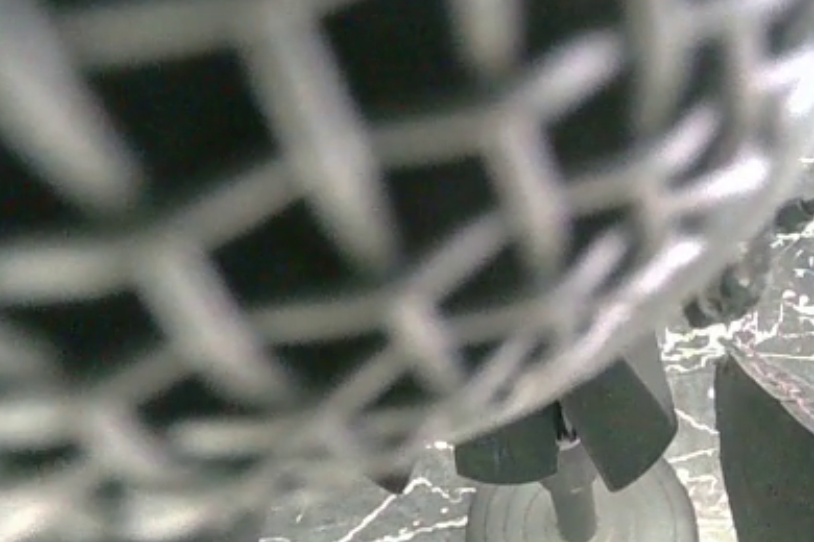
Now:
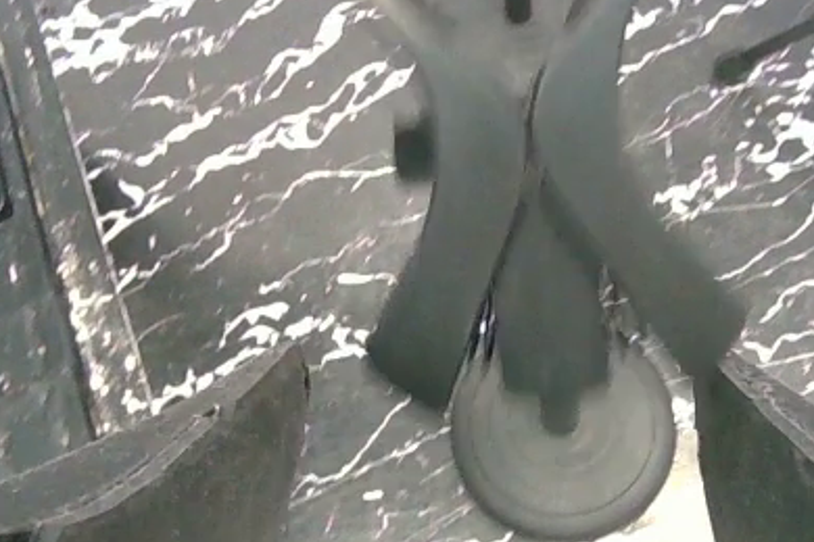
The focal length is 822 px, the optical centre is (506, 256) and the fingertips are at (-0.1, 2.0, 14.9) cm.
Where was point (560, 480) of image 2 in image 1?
out of view
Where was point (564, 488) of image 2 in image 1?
out of view
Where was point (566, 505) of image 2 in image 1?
out of view
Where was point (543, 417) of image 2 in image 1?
[559, 523]
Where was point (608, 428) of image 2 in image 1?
[626, 541]
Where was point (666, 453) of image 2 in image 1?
out of view
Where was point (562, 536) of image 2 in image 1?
out of view
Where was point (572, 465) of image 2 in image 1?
out of view
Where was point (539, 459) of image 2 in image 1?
out of view
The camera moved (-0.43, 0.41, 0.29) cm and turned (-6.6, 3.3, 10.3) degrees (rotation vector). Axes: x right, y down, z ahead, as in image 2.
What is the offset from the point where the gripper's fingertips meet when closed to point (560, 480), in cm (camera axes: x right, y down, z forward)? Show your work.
In image 1: out of view, so can't triangulate
Depth by eye ≈ 38.9 cm
Right of the camera = (x - centre x) × depth / focal length = (560 - 506) × 38.9 / 822 = 2.6 cm
Down from the camera = (y - centre y) × depth / focal length = (480 - 256) × 38.9 / 822 = 10.6 cm
From the fingertips = (right, down, depth) - fingertips = (2.6, 10.6, 38.9) - (-0.1, 2.0, 14.9) = (2.7, 8.6, 24.0) cm
Between the fingers? no
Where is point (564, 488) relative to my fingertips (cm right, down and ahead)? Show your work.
In image 1: out of view, so can't triangulate
Depth by eye ≈ 38.6 cm
Right of the camera = (x - centre x) × depth / focal length = (564 - 506) × 38.6 / 822 = 2.7 cm
Down from the camera = (y - centre y) × depth / focal length = (488 - 256) × 38.6 / 822 = 10.9 cm
From the fingertips = (right, down, depth) - fingertips = (2.7, 10.9, 38.6) - (-0.1, 2.0, 14.9) = (2.8, 8.9, 23.7) cm
Between the fingers? no
